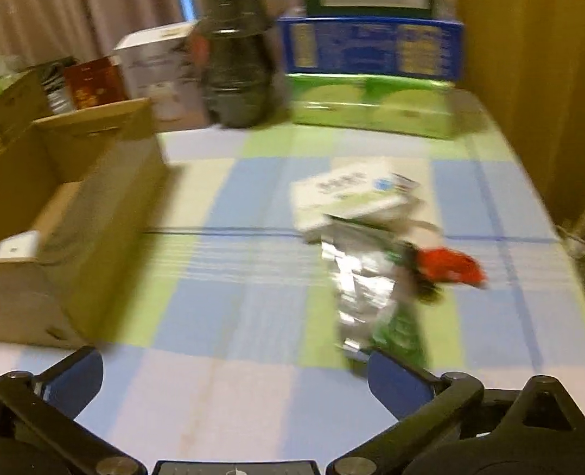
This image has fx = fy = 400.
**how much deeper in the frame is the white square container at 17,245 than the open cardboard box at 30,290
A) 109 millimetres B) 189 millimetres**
A) 109 millimetres

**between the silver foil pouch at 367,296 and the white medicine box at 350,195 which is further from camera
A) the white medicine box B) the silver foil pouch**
A) the white medicine box

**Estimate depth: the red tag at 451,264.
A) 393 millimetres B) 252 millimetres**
A) 393 millimetres

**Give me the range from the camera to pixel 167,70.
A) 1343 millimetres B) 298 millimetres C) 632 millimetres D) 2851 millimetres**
C) 632 millimetres

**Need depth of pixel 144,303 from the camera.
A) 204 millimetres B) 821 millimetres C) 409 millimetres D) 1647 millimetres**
C) 409 millimetres

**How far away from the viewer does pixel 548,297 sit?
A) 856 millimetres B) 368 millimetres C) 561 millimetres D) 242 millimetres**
B) 368 millimetres

